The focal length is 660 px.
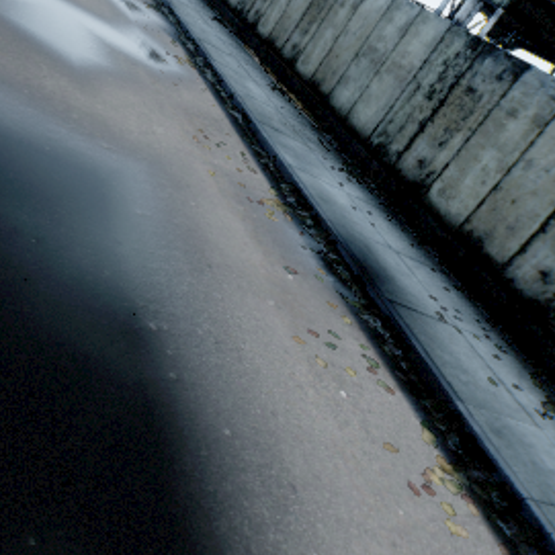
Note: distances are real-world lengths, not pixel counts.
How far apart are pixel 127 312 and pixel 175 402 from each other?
93 cm

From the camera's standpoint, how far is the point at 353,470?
5.40 meters

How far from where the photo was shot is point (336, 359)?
682 centimetres

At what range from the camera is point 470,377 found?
8.07 m

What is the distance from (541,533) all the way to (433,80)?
968 centimetres

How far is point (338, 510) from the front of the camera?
16.0ft

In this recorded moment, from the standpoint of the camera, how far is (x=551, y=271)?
1032 cm

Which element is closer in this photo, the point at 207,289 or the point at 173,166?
the point at 207,289

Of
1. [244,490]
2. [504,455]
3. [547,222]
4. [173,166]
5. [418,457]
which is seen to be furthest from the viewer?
[547,222]

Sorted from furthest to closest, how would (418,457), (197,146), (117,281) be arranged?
(197,146) > (418,457) > (117,281)

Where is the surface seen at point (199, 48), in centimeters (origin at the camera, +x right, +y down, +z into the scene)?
(-202, -582, 1609)

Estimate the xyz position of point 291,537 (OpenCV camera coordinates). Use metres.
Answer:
(0.06, 1.64, 4.34)

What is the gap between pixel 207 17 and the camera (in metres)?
21.6

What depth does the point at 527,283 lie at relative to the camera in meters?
10.6

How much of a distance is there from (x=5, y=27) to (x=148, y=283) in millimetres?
5787

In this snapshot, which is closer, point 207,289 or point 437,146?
point 207,289

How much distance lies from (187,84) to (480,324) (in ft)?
23.1

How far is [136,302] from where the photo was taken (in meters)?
5.38

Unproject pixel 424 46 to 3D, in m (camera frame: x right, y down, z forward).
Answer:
(3.01, -4.91, 14.09)

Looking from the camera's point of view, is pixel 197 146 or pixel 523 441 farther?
pixel 197 146

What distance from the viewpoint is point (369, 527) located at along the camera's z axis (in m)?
4.94

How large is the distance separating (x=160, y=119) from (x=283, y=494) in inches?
268

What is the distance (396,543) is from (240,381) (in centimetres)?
160
